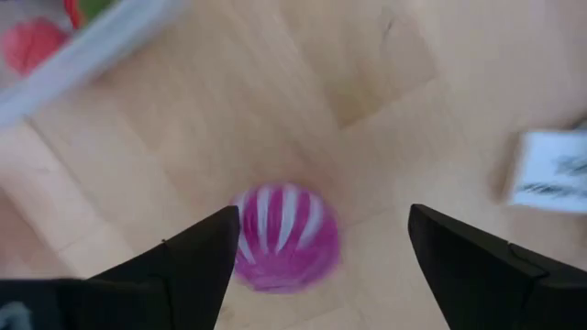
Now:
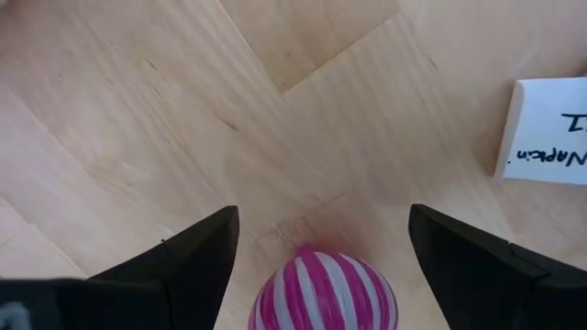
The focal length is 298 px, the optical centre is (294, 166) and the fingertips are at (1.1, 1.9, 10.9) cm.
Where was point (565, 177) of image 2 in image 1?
[559, 205]
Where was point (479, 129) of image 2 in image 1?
[490, 168]
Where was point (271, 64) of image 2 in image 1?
[337, 106]
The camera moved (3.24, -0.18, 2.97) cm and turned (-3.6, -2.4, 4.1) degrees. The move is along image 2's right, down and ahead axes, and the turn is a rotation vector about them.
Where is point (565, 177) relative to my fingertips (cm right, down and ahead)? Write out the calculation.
Match in image 1: (559, 205)
Lens distortion: small, but the parallax is too slight for a reliable depth
Depth by eye ≈ 10.5 cm
Right of the camera ≈ 9.7 cm
Down from the camera ≈ 0.4 cm
Offset = (right, down, depth) − fingertips = (9.7, 0.4, 10.5) − (1.1, 1.9, 10.9) = (8.6, -1.5, -0.4) cm
Would closing now pinch that exact spot? no
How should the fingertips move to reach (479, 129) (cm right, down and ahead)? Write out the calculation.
Match in image 1: (490, 168)
Lens distortion: small
With the camera's turn undone = (490, 168) rotated by (3.6, 2.4, -4.1) degrees = (508, 134)
Parallax in x = 508 − 479 = 29 px
Pixels from centre = 508 − 294 = 214 px
Depth = (focal length × move right − pixels from centre × move ahead) ÷ parallax = (298 × 3.24 − 214 × 2.97) ÷ 29 = (965.52 − 635.58) ÷ 29 = 329.94 ÷ 29 = 11.4 cm
Right of the camera = (x − centre x) × depth ÷ focal length = (479 − 294) × 11.4 ÷ 298 = 7.1 cm
Down from the camera = (y − centre y) × depth ÷ focal length = (129 − 166) × 11.4 ÷ 298 = -1.4 cm
Offset = (right, down, depth) − fingertips = (7.1, -1.4, 11.4) − (1.1, 1.9, 10.9) = (6.0, -3.3, 0.5) cm
Would closing now pinch that exact spot? no
